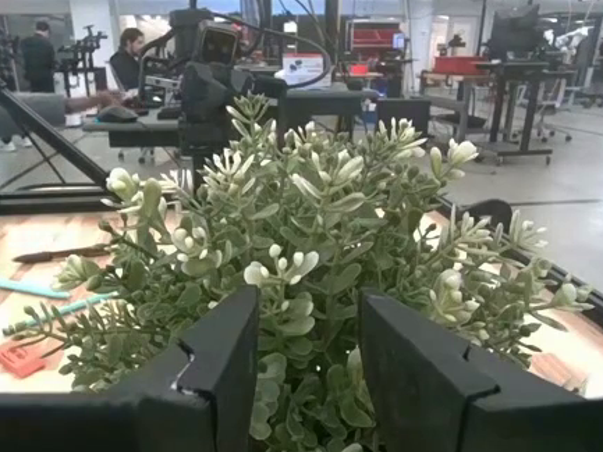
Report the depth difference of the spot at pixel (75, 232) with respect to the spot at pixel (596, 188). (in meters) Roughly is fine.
-3.18
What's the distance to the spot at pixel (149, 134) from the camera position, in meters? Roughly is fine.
1.14
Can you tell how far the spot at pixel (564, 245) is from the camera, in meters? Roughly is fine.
2.84
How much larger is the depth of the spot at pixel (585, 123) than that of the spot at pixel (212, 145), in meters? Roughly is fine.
4.66
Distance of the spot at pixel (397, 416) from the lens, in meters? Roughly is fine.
0.08
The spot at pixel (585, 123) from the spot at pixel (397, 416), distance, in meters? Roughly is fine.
6.30
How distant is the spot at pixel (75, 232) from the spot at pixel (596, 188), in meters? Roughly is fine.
4.18
